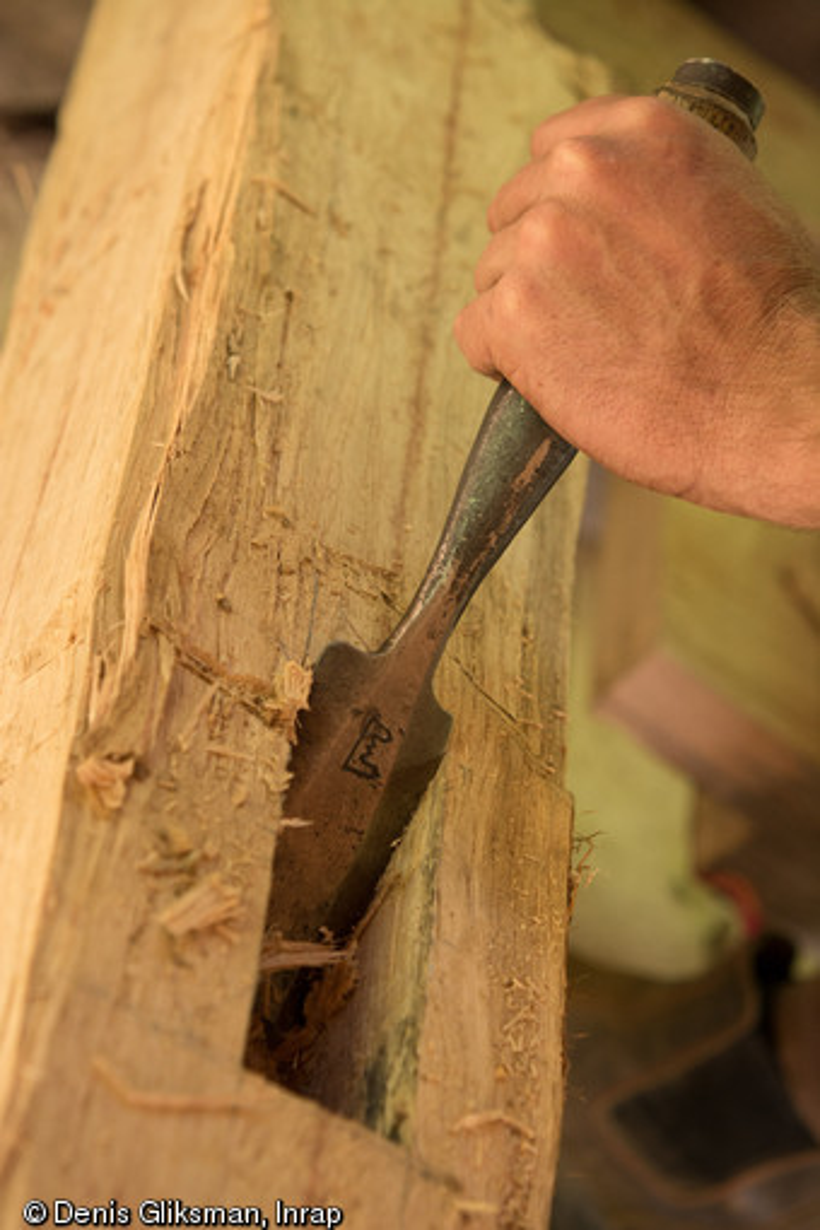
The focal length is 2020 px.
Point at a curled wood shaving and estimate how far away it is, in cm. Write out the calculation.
Location: (201, 908)
Edge pixels: (160, 924), (237, 891)
Span in pixels = sqrt((237 - 160)^2 + (924 - 891)^2) = 84 px
True span ≈ 2.7 cm
Depth = focal length * true span / span in pixels = 2020 * 2.7 / 84 = 64.9 cm
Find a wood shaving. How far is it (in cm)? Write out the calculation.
Location: (300, 956)
Edge pixels: (261, 956), (350, 953)
Span in pixels = sqrt((350 - 261)^2 + (956 - 953)^2) = 89 px
True span ≈ 3.0 cm
Depth = focal length * true span / span in pixels = 2020 * 3.0 / 89 = 68.1 cm
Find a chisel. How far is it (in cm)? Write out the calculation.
Location: (391, 683)
Edge pixels: (276, 929), (717, 68)
Span in pixels = sqrt((717 - 276)^2 + (929 - 68)^2) = 967 px
True span ≈ 34.0 cm
Depth = focal length * true span / span in pixels = 2020 * 34.0 / 967 = 71.0 cm
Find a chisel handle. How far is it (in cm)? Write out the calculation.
Location: (524, 432)
Edge pixels: (394, 645), (731, 71)
Span in pixels = sqrt((731 - 394)^2 + (645 - 71)^2) = 666 px
True span ≈ 23.9 cm
Depth = focal length * true span / span in pixels = 2020 * 23.9 / 666 = 72.5 cm
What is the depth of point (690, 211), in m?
0.79
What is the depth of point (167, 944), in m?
0.62
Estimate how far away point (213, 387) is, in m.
0.75
